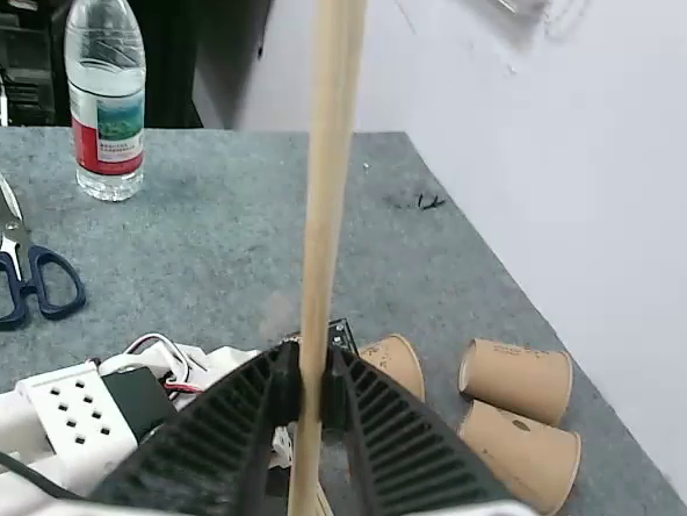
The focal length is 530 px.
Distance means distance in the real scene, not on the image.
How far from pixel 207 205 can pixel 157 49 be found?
76.1 centimetres

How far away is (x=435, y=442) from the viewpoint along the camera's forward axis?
0.096 meters

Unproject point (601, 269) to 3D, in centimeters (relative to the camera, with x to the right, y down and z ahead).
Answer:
(28.0, 1.2, 57.6)

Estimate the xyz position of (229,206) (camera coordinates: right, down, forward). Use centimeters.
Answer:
(-13.3, -6.0, 61.3)

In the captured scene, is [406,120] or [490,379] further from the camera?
[406,120]

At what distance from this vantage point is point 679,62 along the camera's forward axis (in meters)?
0.483

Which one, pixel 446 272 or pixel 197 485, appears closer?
pixel 197 485

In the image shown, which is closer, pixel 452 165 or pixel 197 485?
pixel 197 485

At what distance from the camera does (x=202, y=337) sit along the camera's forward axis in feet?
1.580

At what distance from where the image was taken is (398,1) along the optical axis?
0.826 m

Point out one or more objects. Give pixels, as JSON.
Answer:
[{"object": "water bottle", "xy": [105, 90]}]

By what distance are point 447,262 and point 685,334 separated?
25.8 centimetres

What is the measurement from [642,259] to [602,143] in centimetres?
12.8

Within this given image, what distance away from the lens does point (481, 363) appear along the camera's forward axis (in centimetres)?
48.7

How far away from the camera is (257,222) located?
60.8cm

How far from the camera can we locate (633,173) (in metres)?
0.535

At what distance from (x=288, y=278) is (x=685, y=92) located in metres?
0.416

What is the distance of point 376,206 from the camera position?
700mm
